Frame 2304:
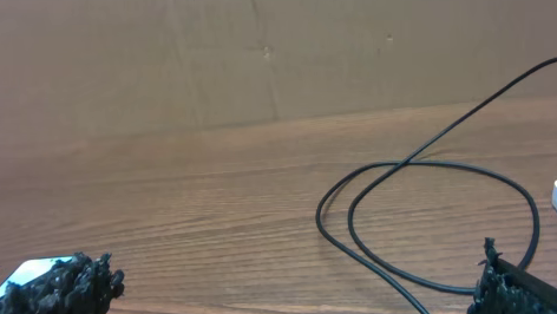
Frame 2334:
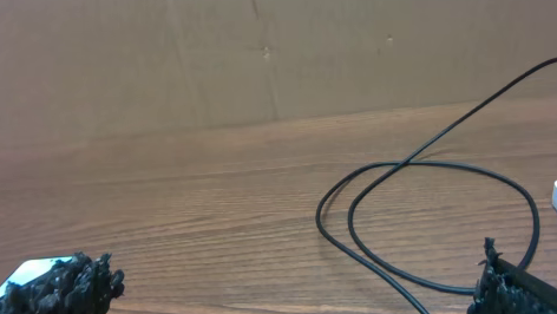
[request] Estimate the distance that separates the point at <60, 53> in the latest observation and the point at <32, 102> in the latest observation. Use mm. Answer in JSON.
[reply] {"estimate_mm": 132}
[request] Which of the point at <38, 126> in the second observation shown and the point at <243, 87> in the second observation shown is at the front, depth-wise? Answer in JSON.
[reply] {"estimate": "point at <243, 87> in the second observation shown"}
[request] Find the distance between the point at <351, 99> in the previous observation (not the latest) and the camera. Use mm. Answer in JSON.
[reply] {"estimate_mm": 619}
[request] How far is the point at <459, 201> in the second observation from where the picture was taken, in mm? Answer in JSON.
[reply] {"estimate_mm": 384}
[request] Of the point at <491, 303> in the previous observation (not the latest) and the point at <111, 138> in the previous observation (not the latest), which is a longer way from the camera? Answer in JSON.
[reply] {"estimate": "point at <111, 138> in the previous observation (not the latest)"}
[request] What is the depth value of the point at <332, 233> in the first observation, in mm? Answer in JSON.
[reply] {"estimate_mm": 384}
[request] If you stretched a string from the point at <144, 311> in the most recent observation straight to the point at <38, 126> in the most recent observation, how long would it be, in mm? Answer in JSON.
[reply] {"estimate_mm": 592}
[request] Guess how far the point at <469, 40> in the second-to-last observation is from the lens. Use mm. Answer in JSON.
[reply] {"estimate_mm": 538}
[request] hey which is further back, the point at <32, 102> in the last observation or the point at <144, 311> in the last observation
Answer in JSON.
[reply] {"estimate": "point at <32, 102> in the last observation"}
